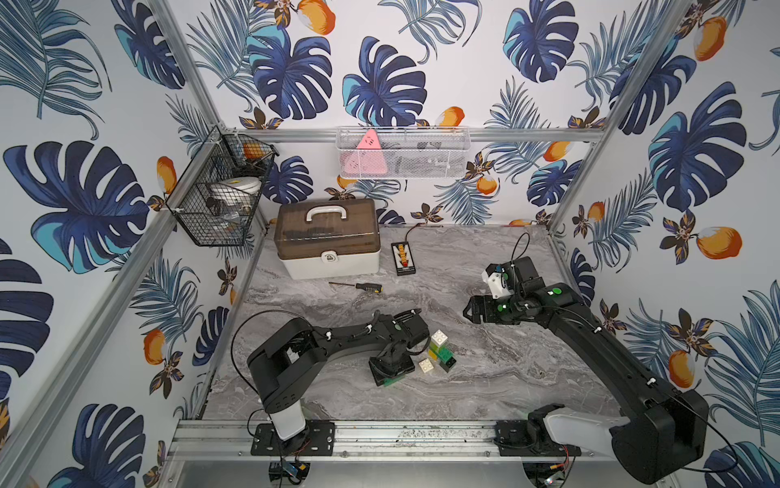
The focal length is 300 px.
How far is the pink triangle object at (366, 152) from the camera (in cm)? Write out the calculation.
True size ~ 11.8 cm
Edge pixels: (366, 132), (366, 173)
Size in pixels = 173 - 132 = 41 px
Depth = focal length * true size / size in pixels = 300 * 11.8 / 41 = 86.3 cm
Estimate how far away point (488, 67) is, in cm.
81.6
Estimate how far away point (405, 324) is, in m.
0.717
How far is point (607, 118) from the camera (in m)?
0.914
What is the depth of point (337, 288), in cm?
104.5
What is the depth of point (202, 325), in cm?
89.0
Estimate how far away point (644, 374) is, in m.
0.438
